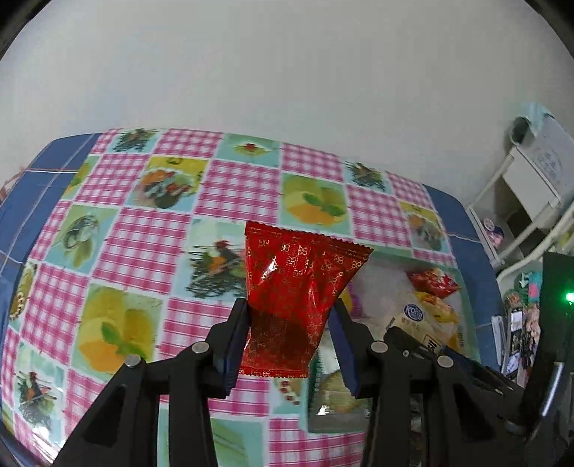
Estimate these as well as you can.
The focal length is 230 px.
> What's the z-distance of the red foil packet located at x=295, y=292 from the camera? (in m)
0.100
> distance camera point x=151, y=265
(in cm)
25.0
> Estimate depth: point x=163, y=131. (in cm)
39.0
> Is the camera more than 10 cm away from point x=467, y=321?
Yes
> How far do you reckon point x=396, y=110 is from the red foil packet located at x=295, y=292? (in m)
0.460
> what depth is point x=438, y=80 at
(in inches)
12.6
